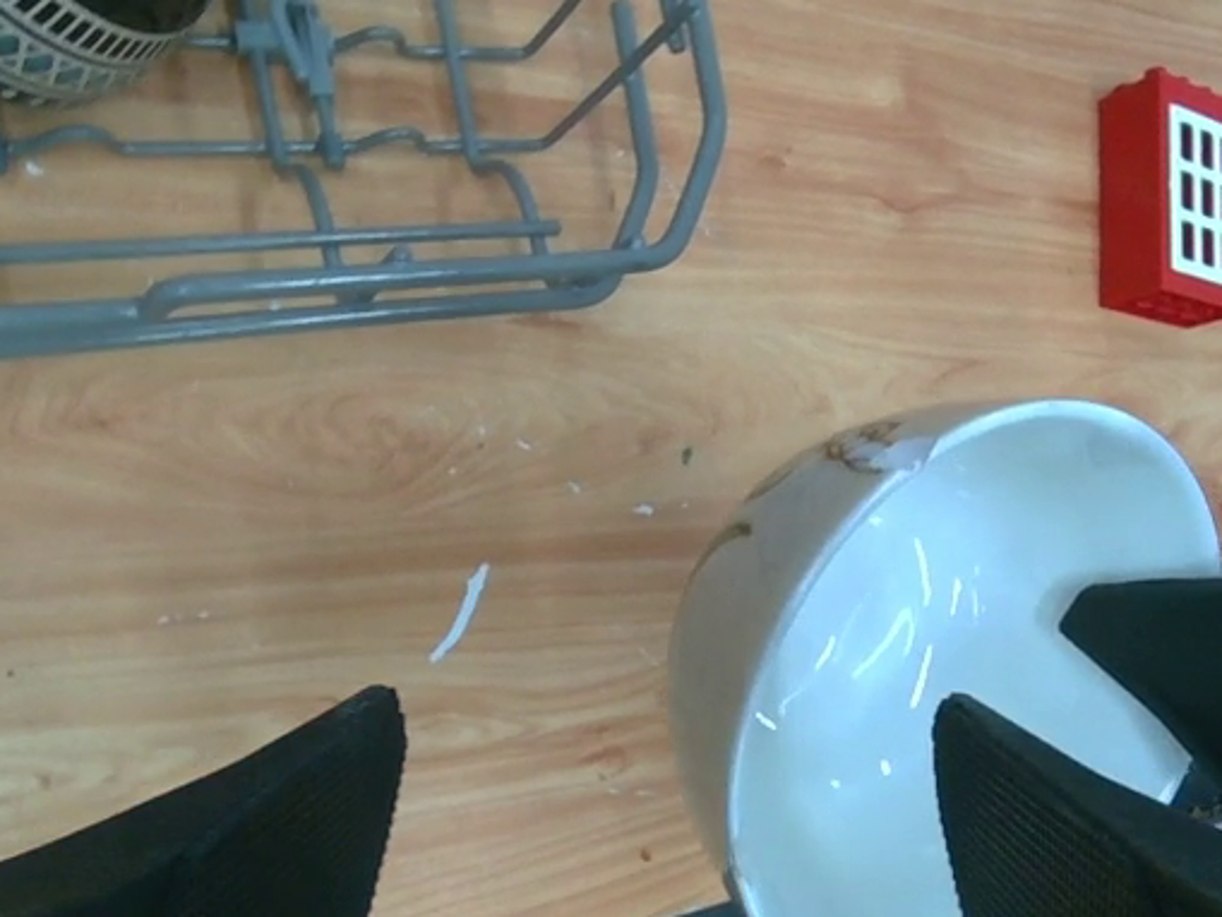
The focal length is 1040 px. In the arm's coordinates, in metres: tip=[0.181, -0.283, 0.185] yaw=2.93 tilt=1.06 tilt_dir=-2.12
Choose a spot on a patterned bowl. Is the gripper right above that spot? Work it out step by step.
Patterned bowl: at (8, 61)
Where the gripper would land: (359, 693)
Error right in the picture ~ -0.094 m
Error up in the picture ~ 0.129 m
Picture right, in the arm's axes = (cos(yaw), sin(yaw)) = (cos(2.93), sin(2.93)) = (-0.978, 0.210)
Picture up, in the arm's axes = (-sin(yaw), cos(yaw)) = (-0.210, -0.978)
Move = error right * picture right + error up * picture up = -0.094 * (-0.978, 0.210) + 0.129 * (-0.210, -0.978) = (0.065, -0.146) m
Goal = tip + move = (0.181, -0.283) + (0.065, -0.146) = (0.246, -0.429) m
Distance to move = sqrt(0.065**2 + (-0.146)**2) = 0.160 m
Lined up (within 0.02 m)? 0.160 >= 0.02, so no
